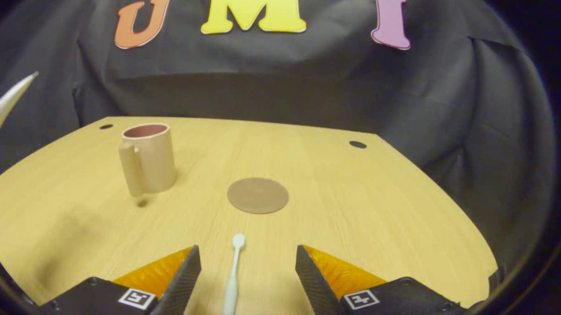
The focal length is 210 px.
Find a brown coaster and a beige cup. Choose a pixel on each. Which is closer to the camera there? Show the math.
Brown coaster: pixel (258, 195), depth ≈ 29.6 cm
Beige cup: pixel (148, 156), depth ≈ 25.6 cm
Compare the depths: 25.6 < 29.6
Answer: beige cup
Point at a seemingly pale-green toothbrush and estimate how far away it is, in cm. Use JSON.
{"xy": [229, 301], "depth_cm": 13.9}
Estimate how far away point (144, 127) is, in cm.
29.6
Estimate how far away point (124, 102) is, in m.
0.729
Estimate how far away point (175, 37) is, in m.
0.591
